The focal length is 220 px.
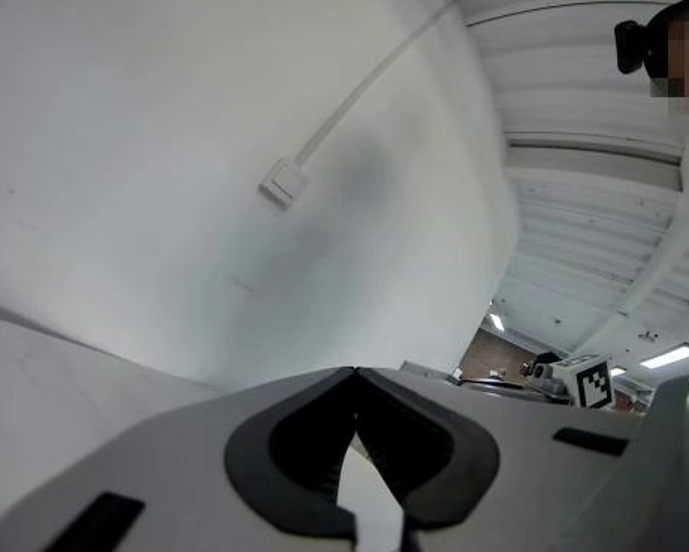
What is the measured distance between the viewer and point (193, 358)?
1.729 feet

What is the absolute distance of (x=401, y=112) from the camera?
1.987 feet

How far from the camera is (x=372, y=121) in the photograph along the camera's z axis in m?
0.568

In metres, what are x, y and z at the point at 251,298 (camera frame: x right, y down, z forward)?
(-0.239, 0.060, 0.568)

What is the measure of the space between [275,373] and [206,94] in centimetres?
75.9

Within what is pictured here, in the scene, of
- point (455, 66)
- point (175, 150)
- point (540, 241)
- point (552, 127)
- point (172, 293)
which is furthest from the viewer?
point (540, 241)

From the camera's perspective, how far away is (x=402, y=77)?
555 millimetres

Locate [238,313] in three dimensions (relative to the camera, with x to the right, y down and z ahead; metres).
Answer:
(-0.273, 0.099, 0.559)

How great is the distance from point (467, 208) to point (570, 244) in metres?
1.337

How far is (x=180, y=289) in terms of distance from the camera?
46.1 centimetres

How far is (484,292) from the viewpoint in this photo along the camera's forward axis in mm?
1530

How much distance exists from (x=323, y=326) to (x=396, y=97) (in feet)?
2.557

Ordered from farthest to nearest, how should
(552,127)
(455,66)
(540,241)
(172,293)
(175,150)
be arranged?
(540,241)
(552,127)
(455,66)
(172,293)
(175,150)

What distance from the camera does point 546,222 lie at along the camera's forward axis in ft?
4.544

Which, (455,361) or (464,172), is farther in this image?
(455,361)

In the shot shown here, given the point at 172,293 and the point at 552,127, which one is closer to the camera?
the point at 172,293

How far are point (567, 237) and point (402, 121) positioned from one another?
179.3 centimetres

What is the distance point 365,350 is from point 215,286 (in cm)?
61.8

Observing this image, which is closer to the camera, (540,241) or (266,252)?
(266,252)

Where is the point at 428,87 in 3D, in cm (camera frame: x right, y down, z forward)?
(29.5, -68.2, 62.3)

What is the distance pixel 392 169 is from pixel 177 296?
698 mm

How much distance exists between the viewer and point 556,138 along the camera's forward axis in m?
0.843

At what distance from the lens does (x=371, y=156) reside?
24.01 inches
